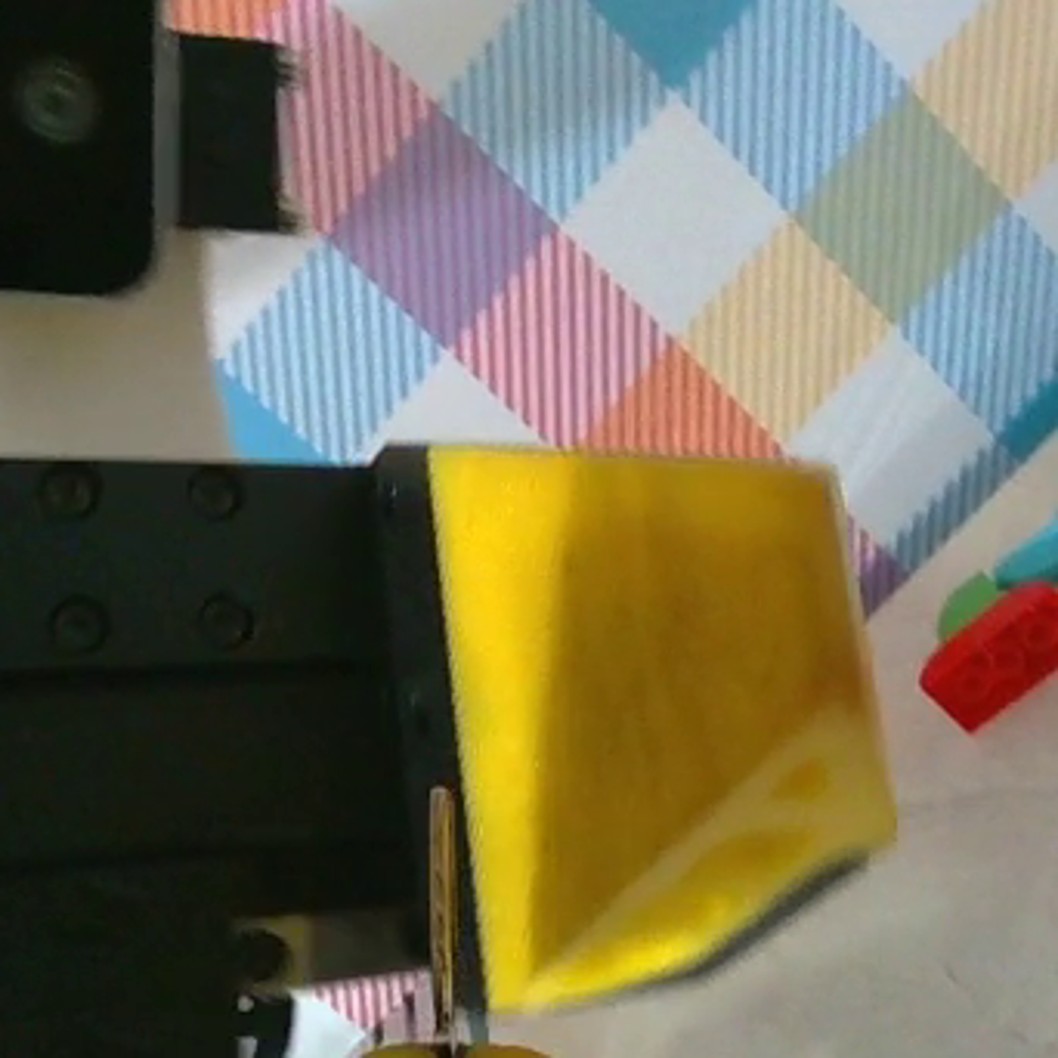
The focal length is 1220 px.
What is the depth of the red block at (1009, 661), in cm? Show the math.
Physical span ≈ 3.6 cm
Edge pixels: (978, 619), (1030, 688)
Span in the image = √((1030 - 978)² + (688 - 619)²) = 86 px
Depth = focal length · physical span / span in the image = 1220 · 3.6 / 86 = 51.1 cm
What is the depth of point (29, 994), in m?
0.119
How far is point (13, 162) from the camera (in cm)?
13.1
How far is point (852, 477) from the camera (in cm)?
69.1
